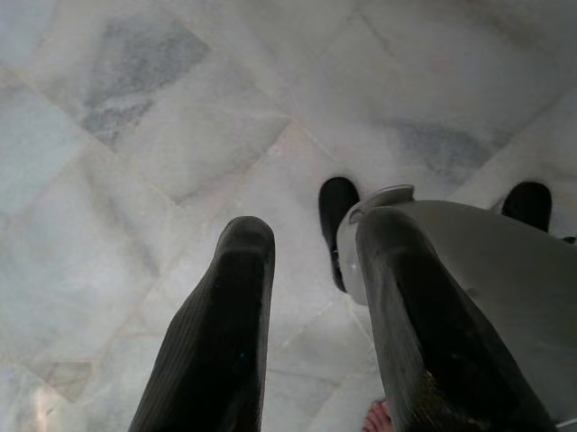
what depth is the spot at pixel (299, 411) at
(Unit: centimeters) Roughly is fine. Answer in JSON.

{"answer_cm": 68}

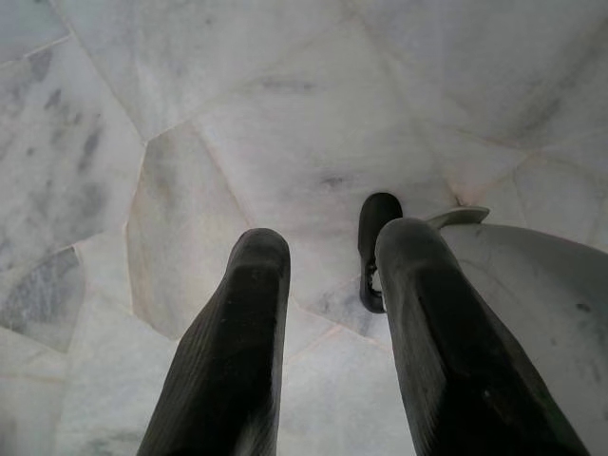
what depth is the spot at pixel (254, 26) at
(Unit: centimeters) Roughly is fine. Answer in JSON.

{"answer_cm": 63}

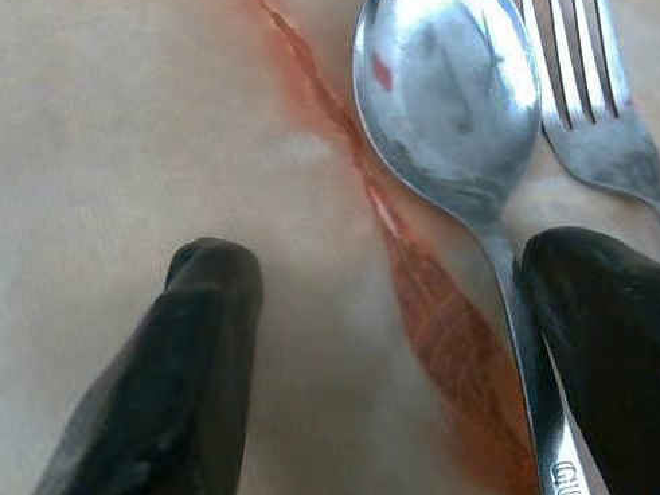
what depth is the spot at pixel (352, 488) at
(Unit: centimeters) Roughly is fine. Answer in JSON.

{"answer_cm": 9}

